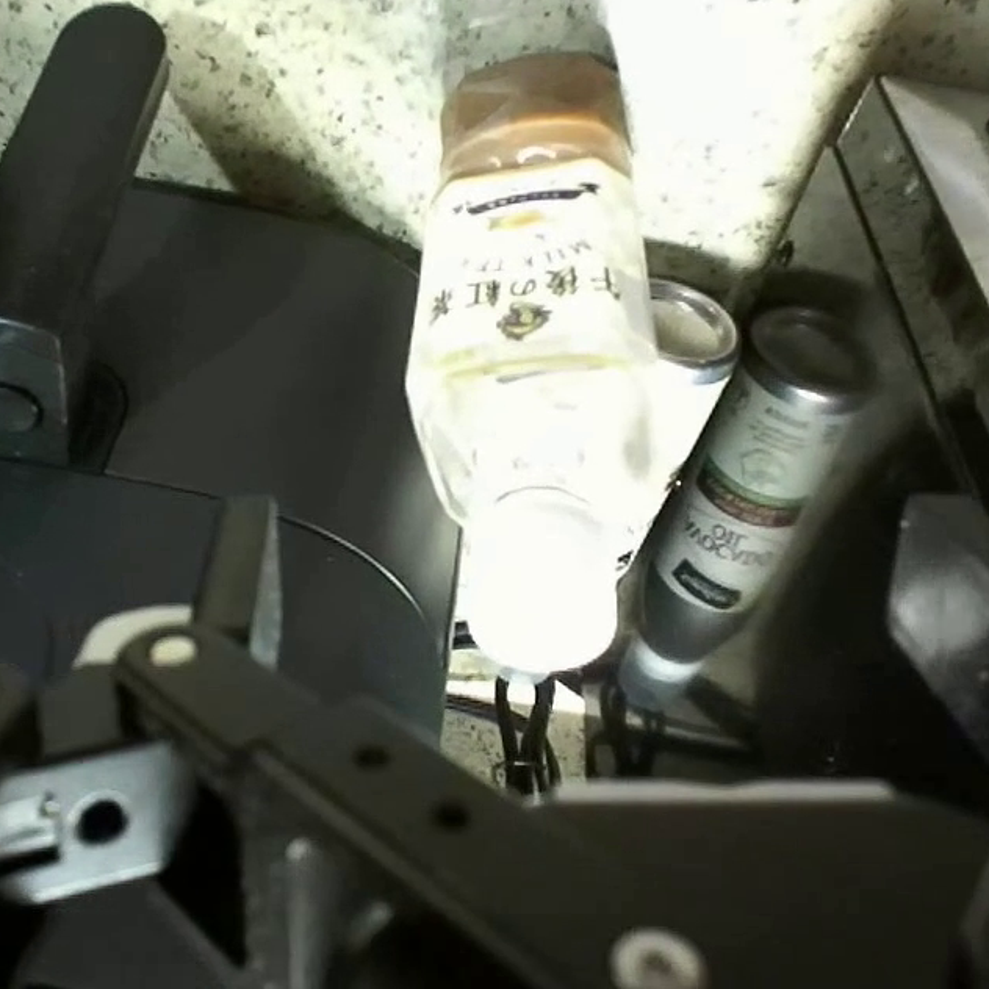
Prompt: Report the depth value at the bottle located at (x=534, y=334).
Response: Approximately 26.5 cm.

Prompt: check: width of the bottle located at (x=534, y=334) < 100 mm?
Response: Yes.

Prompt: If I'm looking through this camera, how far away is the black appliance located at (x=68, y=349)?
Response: Approximately 28.4 cm.

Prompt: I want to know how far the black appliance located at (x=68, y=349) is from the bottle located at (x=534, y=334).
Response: Approximately 11.4 cm.

